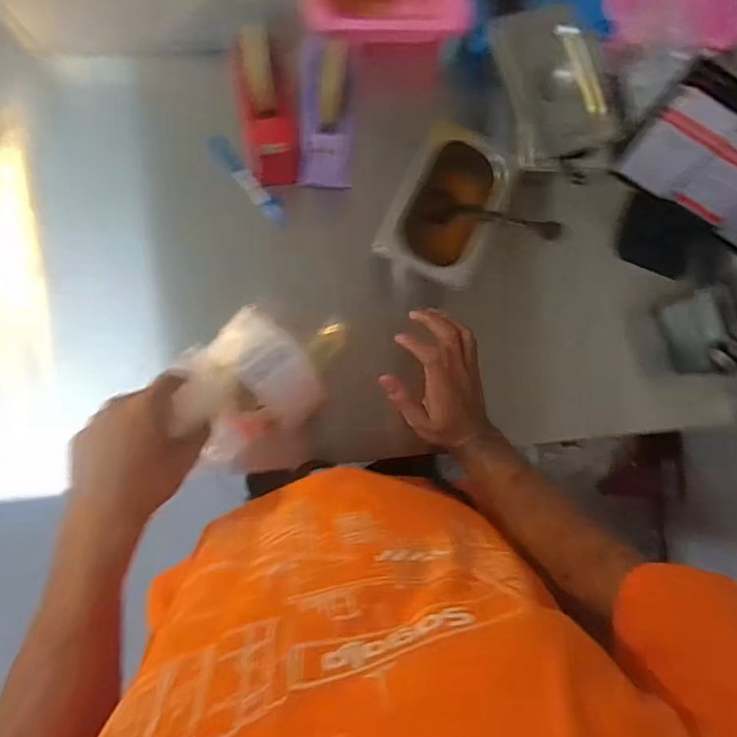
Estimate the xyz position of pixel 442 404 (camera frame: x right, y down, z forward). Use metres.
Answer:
(0.074, 0.034, 0.524)

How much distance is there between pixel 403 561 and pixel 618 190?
1.976 feet

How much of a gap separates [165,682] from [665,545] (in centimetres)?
151.1

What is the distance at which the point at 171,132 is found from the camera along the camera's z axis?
0.82 metres

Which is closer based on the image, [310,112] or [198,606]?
[198,606]

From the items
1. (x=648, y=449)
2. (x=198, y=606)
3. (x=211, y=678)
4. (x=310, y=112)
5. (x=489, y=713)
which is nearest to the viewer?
(x=489, y=713)

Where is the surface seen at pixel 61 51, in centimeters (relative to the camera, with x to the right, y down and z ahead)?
(-37.0, -38.8, 68.8)

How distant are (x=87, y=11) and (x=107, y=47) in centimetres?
4.3

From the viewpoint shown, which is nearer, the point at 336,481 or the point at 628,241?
the point at 336,481

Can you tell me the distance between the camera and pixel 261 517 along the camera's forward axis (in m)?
0.43

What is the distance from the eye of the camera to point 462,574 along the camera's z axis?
0.33 meters

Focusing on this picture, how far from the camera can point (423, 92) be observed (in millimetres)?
721

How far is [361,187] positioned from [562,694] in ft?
2.25

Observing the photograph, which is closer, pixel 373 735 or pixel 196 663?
pixel 373 735

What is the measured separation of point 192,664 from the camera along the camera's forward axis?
11.16 inches

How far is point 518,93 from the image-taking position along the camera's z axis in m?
0.62

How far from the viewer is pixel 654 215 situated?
2.412 feet

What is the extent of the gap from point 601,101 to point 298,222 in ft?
1.47

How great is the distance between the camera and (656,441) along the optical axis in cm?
134.9

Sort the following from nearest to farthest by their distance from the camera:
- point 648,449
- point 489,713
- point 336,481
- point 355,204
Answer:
1. point 489,713
2. point 336,481
3. point 355,204
4. point 648,449

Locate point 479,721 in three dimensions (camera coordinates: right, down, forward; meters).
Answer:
(0.044, 0.137, 0.213)

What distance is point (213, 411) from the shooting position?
0.51 m

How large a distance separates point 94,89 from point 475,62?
50.6cm
